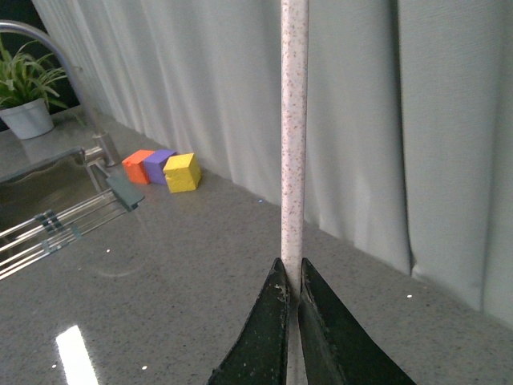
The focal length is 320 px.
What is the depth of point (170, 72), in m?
0.680
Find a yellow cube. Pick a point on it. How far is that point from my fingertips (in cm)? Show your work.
Where the fingertips would meet: at (281, 268), depth ≈ 10.0 cm
Yellow cube: at (182, 172), depth ≈ 67.8 cm
Forward = object depth − fingertip depth = 67.8 − 10.0 = 57.8 cm
Right of the fingertips ≈ -16.6 cm
Down from the fingertips ≈ -7.4 cm
Straight-line distance = √(forward² + right² + down²) = √(57.8² + (-16.6)² + (-7.4)²) = 60.6 cm
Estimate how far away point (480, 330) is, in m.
0.337
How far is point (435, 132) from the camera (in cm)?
26.7
